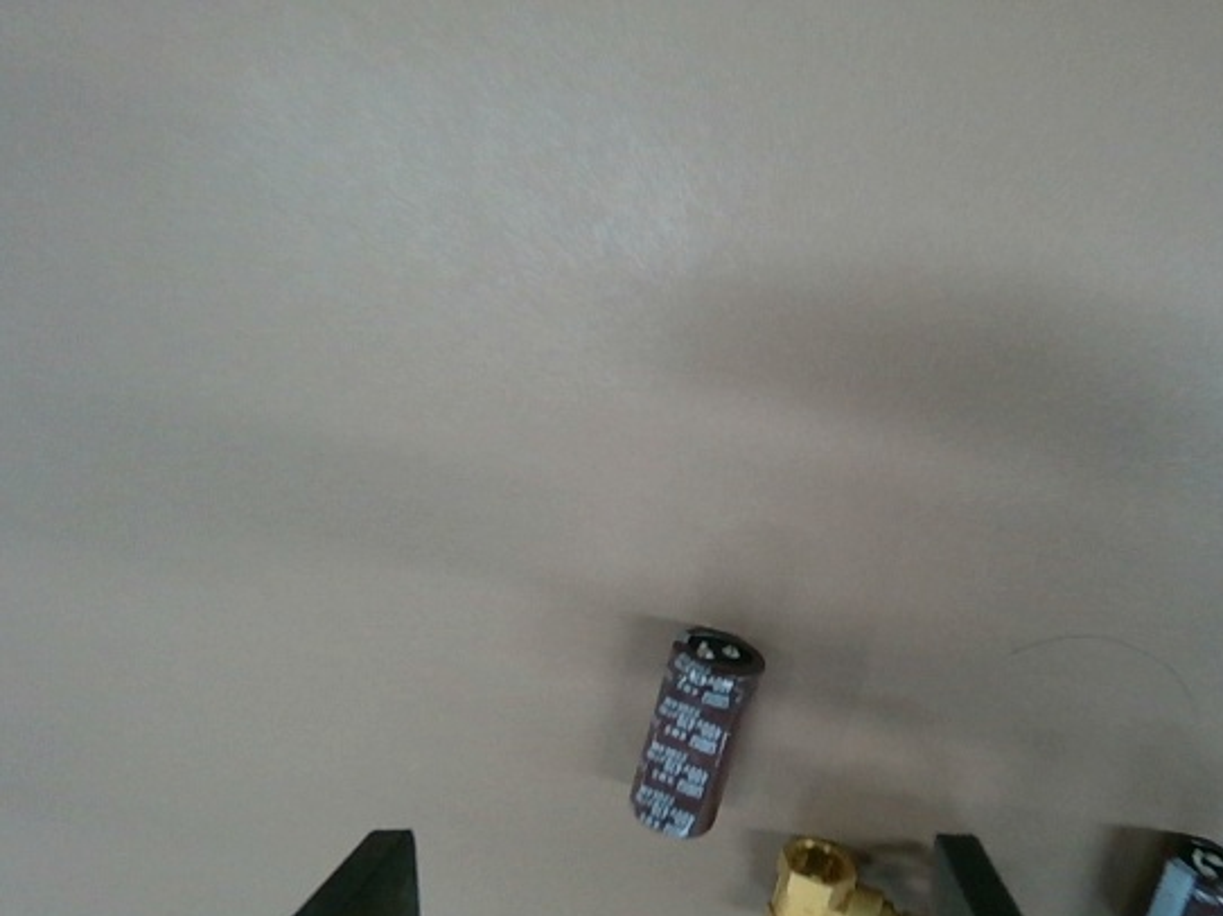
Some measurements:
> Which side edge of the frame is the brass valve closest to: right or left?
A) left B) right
B
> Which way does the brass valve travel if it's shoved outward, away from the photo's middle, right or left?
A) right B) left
A
